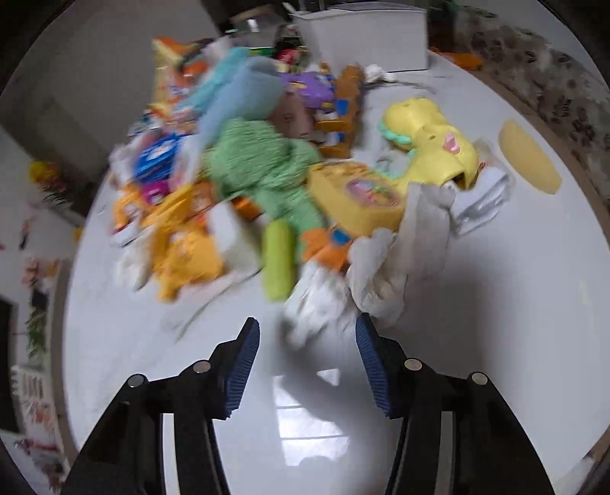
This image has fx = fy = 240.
Operator: In a mirror-image copy of the picture, is the yellow toy farther left than the green tube?
[A] yes [B] no
Robot: A
Operator: Within the frame, could more equal-width items be lined up side by side to the right of the yellow toy than to its left?
[A] yes [B] no
Robot: B
Operator: Reading the photo as a north-up map, which of the yellow toy or the green tube would you reach first when walking in from its southern edge?
[A] the green tube [B] the yellow toy
Robot: A
